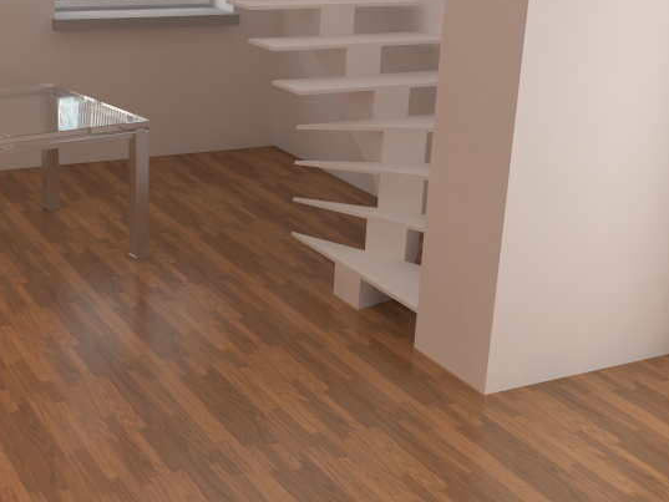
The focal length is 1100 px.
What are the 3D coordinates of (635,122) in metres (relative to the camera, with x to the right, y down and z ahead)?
(1.20, -0.52, 4.52)

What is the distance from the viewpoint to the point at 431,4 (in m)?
6.40

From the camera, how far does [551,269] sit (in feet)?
14.9

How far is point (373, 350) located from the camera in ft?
16.1

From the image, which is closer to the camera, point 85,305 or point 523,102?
point 523,102

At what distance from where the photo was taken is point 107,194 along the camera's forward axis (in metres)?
6.86

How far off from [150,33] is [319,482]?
4.48 m

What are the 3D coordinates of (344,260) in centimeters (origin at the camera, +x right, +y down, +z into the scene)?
(5, 5, 543)

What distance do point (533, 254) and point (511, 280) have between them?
5.4 inches

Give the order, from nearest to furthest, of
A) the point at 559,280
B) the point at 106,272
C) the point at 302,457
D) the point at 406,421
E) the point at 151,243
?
the point at 302,457
the point at 406,421
the point at 559,280
the point at 106,272
the point at 151,243

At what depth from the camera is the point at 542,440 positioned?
4.24 metres

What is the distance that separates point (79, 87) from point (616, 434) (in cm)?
449

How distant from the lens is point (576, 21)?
4191 mm

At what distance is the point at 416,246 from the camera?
5.63m

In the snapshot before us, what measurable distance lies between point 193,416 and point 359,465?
69 centimetres

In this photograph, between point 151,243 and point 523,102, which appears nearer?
point 523,102

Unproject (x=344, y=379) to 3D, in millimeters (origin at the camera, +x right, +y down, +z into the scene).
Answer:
(39, 532, 4614)

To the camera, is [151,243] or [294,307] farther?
[151,243]

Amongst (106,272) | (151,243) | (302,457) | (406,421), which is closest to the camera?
(302,457)

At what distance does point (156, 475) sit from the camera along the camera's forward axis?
12.5ft

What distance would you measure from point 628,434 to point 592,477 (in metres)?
0.40

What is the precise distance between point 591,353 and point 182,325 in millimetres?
1797

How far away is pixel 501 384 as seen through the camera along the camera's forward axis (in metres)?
4.60
